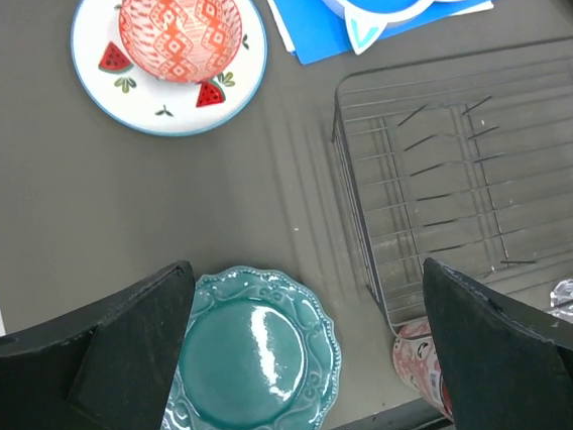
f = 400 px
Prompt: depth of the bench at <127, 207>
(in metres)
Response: 0.431 m

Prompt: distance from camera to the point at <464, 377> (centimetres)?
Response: 10.7 cm

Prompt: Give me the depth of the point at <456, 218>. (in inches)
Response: 18.7 in

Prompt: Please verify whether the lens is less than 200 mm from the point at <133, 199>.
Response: no

